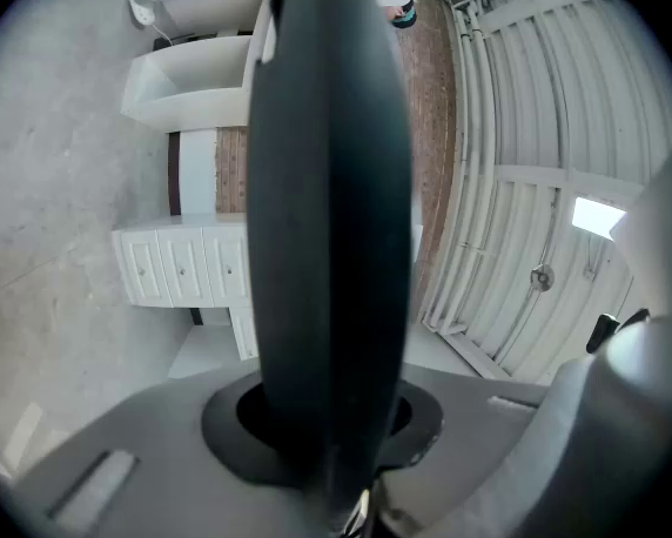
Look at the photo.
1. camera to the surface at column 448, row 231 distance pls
about 174.8 cm
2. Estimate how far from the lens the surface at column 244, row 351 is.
about 84.3 cm
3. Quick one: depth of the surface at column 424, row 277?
about 199.0 cm
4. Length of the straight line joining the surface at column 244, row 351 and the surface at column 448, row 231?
about 211.9 cm
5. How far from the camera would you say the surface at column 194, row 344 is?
about 108.6 cm
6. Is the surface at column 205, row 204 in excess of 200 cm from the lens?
nope
